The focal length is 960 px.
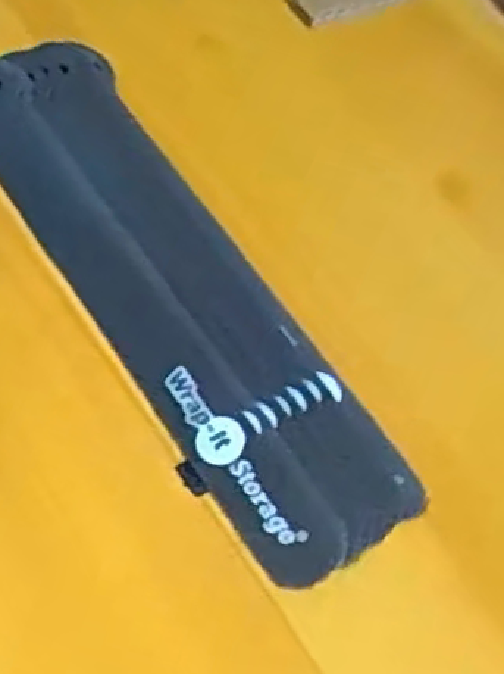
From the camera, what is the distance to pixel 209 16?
0.373 m

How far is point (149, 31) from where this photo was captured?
0.361 meters

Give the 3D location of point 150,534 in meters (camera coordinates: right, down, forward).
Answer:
(-0.026, 0.051, 0.245)

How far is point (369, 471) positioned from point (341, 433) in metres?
0.013

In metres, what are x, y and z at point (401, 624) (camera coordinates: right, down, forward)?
(0.037, 0.072, 0.247)

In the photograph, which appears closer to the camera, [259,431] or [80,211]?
[259,431]

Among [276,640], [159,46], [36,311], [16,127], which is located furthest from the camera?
[159,46]

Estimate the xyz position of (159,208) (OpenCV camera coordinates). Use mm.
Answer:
(-30, -41, 302)

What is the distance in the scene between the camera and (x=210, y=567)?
0.798 ft

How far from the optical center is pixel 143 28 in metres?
0.362

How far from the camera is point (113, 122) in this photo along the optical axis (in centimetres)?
32.6

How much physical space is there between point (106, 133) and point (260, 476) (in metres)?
0.135

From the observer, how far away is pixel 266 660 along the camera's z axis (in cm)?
23.7

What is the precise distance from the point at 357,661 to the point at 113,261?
132mm

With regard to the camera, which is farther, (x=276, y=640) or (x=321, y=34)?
(x=321, y=34)

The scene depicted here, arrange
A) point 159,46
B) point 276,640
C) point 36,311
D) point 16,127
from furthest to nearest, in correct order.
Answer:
1. point 159,46
2. point 16,127
3. point 36,311
4. point 276,640

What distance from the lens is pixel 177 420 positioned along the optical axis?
10.37 inches

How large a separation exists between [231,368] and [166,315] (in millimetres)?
26

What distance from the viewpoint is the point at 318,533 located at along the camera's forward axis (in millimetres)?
248

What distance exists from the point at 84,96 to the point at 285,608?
0.611 feet

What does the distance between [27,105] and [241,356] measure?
0.380ft

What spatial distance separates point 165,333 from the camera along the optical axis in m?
0.276
